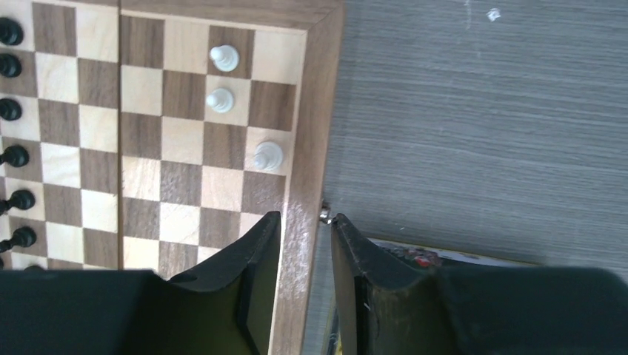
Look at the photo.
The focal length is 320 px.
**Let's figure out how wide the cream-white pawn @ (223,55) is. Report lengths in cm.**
1.6 centimeters

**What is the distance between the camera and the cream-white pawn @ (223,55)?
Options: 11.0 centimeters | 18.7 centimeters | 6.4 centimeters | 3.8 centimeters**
18.7 centimeters

